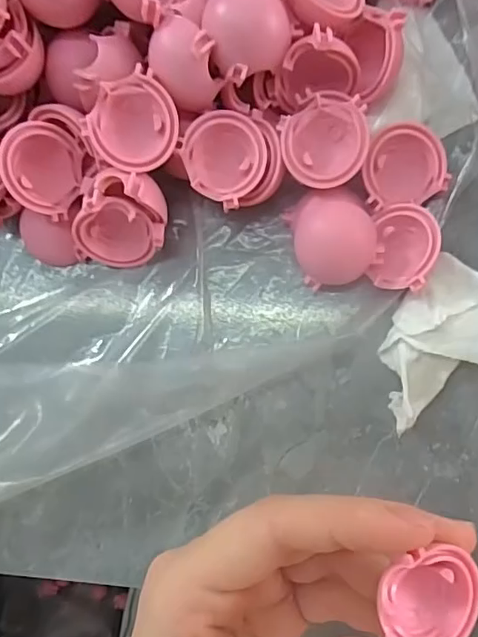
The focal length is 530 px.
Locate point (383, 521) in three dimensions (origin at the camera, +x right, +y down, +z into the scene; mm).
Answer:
(35, 49, 120)

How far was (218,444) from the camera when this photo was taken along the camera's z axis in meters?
0.20

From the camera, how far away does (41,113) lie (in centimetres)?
20.1

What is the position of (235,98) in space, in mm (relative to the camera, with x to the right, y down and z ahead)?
(-1, -76, 201)

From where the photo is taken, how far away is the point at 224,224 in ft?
0.71

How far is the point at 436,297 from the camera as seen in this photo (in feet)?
0.63

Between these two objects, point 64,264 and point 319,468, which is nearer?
point 319,468

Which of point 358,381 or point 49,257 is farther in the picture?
point 49,257

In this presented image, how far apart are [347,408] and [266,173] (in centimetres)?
9.0

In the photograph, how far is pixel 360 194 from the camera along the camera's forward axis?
0.643 feet

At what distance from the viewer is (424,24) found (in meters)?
0.21

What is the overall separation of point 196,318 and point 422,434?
0.10 meters

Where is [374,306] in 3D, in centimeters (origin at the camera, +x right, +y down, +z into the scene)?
(5.1, -0.4, 20.1)

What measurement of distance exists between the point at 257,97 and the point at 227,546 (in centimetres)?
15.4

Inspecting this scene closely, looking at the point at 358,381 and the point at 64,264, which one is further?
the point at 64,264

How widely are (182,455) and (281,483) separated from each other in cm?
4.0

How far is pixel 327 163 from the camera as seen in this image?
199 millimetres

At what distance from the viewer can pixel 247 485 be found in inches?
7.84

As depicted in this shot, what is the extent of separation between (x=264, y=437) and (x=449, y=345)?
3.00 inches

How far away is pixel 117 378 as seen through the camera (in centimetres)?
20.8

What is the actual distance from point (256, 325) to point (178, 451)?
0.190 ft
